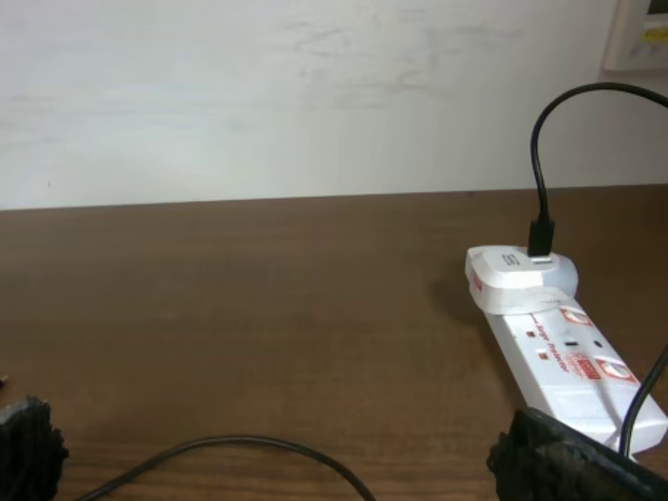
Please identify which of pixel (21,388) and pixel (533,44) is nearest the camera. Use a full sentence.
Comparing how far pixel (21,388) and pixel (533,44) are from the camera, the nearer is pixel (21,388).
How far into the scene is pixel (144,381), counting from the camera? A rough figure will do. Use a full sentence.
The image puts pixel (144,381) at a depth of 34 cm.
Give an estimate of the distance between pixel (21,388) and pixel (442,429). A rough figure will do. Use a full sentence.
The actual distance between pixel (21,388) and pixel (442,429) is close to 30 cm.
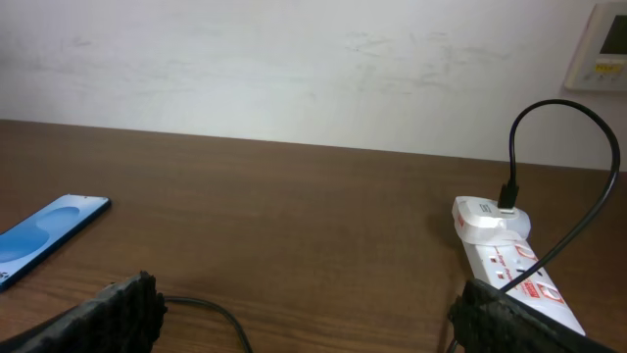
Please identify which of pixel (187,14) and pixel (232,201) is nearest the camera. Use a full sentence.
Comparing how far pixel (187,14) and pixel (232,201) are from the camera, the nearer is pixel (232,201).
How far into the scene is pixel (283,327), counting from the camera? A rough figure will do. Use a full sentence.
The image puts pixel (283,327) at a depth of 28 cm.
Give an estimate of the distance between pixel (217,262) and pixel (283,327). A rough figure will do. Use a full sentence.
The actual distance between pixel (217,262) and pixel (283,327) is close to 11 cm.
